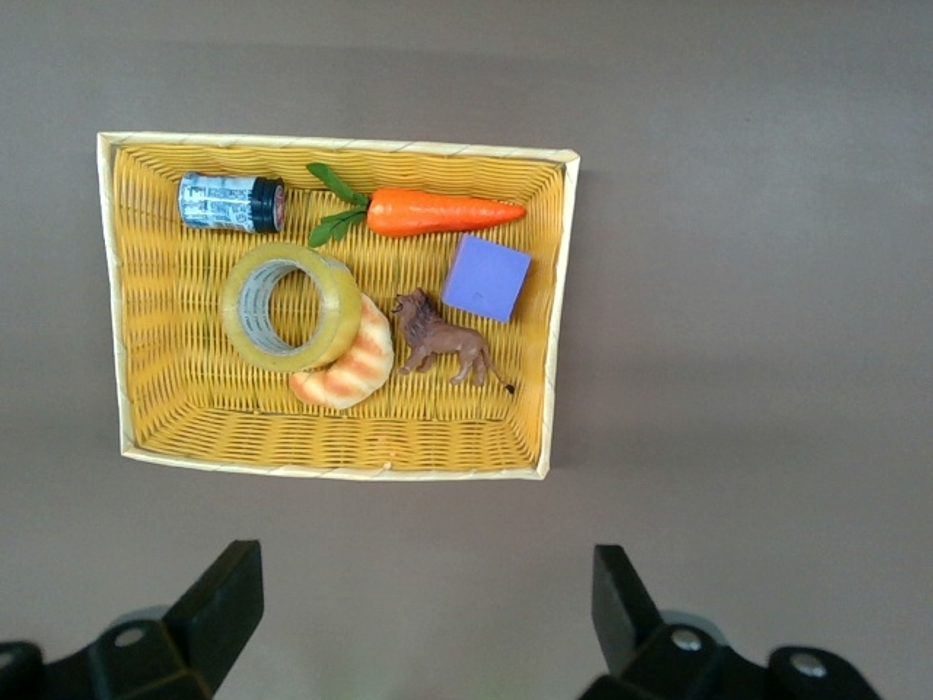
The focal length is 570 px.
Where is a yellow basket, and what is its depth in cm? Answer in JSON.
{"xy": [198, 409], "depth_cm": 55.6}
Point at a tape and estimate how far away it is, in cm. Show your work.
Position in the image: (251, 283)
Edges: (222, 306), (360, 306)
Apparent size = 360 - 222 = 138 px
Actual size ≈ 11.9 cm
Depth = focal length · actual size / apparent size = 570 · 11.9 / 138 = 49.2 cm
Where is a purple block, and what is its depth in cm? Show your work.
Position in the image: (487, 273)
Edges: (474, 312), (497, 244)
Apparent size = √((497 - 474)² + (312 - 244)²) = 72 px
Actual size ≈ 6.1 cm
Depth = focal length · actual size / apparent size = 570 · 6.1 / 72 = 48.3 cm
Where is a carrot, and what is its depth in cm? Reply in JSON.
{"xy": [397, 212], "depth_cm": 49.6}
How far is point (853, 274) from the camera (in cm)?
55.9
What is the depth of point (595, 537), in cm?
60.3
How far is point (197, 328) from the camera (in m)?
0.545
